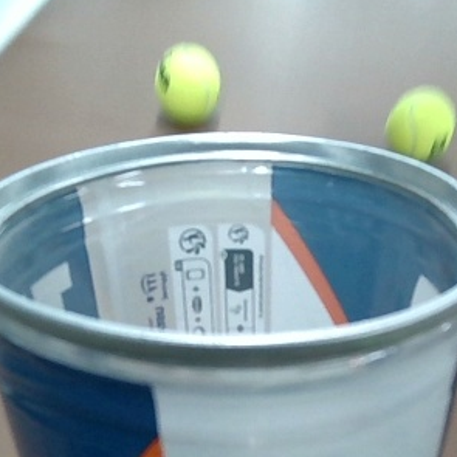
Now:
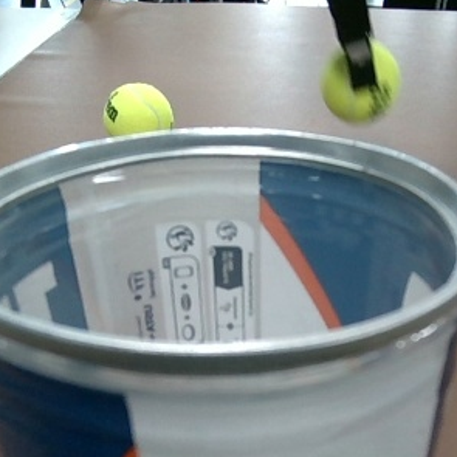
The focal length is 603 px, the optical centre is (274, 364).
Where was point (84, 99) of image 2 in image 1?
[128, 40]
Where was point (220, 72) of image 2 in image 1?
[259, 21]
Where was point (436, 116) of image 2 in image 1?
out of view
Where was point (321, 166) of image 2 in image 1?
moved
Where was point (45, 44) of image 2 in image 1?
out of view
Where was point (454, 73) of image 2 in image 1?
out of view
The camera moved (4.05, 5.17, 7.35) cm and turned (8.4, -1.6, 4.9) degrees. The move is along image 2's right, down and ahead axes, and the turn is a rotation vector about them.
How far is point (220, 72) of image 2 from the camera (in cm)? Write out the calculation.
In image 1: (259, 21)
Lens distortion: small
Corrected for the turn = (259, 21) rotated by (-8.4, 1.6, -4.9) degrees = (253, 131)
Disparity in y = 131 - 72 = 59 px
Pixels from centre = 131 - 364 = -233 px
Depth = (focal length * move down - pixels from centre * move ahead) / disparity = (603 * 5.17 - (-233) * 7.35) / 59 = (3117.51 - (-1712.55)) / 59 = 4830.06 / 59 = 81.9 cm
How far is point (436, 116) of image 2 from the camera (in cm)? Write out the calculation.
In image 1: out of view, so can't triangulate
Depth by eye ≈ 69.3 cm
